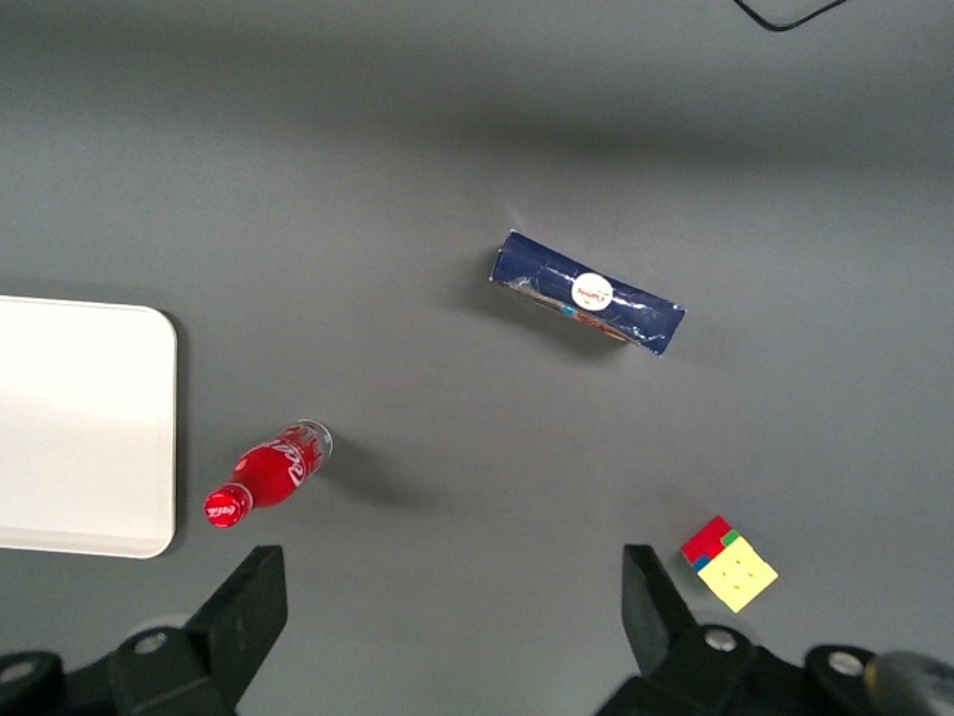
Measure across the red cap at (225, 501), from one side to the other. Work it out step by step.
Actual span ≈ 2.9 cm
Opposite edges: (216, 490), (240, 520)
Span in the image = √((240 − 216)² + (520 − 490)²) = 38 px
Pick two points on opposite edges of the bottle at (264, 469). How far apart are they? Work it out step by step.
Actual span ≈ 5.2 cm
Opposite edges: (252, 449), (283, 500)
Span in the image = √((283 − 252)² + (500 − 449)²) = 60 px
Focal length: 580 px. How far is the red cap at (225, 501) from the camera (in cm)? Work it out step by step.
Distance = focal length × actual span ÷ span in the image = 580 × 2.9 ÷ 38 = 44.3 cm
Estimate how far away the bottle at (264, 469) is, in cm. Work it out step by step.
Distance = focal length × actual span ÷ span in the image = 580 × 5.2 ÷ 60 = 50.3 cm
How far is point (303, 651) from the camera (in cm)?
62.5
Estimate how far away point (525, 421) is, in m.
0.593
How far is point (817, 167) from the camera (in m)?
0.563
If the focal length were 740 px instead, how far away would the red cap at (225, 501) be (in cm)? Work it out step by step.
Distance = focal length × actual span ÷ span in the image = 740 × 2.9 ÷ 38 = 56.5 cm
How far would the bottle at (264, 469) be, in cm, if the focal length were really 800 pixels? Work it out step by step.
Distance = focal length × actual span ÷ span in the image = 800 × 5.2 ÷ 60 = 69.3 cm
